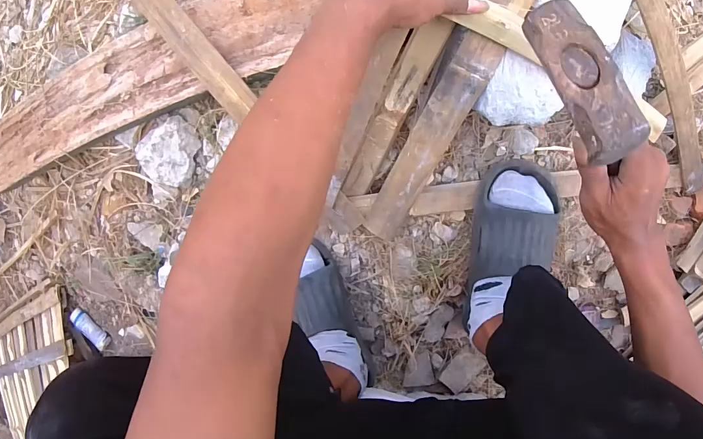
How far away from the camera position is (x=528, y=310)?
1.095ft

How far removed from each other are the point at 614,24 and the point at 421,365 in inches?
21.39

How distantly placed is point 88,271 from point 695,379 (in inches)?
32.94

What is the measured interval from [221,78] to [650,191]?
40.2 cm

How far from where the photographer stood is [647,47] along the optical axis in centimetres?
36.5

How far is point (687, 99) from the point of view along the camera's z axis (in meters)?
0.340

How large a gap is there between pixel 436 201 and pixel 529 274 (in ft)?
0.512

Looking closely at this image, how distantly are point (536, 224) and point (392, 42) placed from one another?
259 mm

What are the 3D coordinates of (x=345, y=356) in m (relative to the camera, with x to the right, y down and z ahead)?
(-0.010, 0.174, 0.491)

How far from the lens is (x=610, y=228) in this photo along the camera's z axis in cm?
25.9

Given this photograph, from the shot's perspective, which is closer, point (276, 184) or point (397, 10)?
point (276, 184)

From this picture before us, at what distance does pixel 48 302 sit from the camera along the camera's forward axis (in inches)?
23.90

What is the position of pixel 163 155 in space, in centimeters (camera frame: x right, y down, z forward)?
(-23.9, -8.1, 46.2)

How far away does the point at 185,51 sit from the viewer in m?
0.374

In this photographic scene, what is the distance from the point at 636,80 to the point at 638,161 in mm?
254

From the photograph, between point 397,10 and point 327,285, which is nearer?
point 397,10

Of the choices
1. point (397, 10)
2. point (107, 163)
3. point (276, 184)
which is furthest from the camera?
point (107, 163)

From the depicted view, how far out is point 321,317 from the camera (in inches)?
19.68

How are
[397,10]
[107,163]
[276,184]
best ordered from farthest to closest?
1. [107,163]
2. [397,10]
3. [276,184]

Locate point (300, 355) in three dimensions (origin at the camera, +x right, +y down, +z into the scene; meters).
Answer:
(-0.058, 0.150, 0.422)

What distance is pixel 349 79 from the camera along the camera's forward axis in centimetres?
23.2

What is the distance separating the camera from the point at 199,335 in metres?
0.156
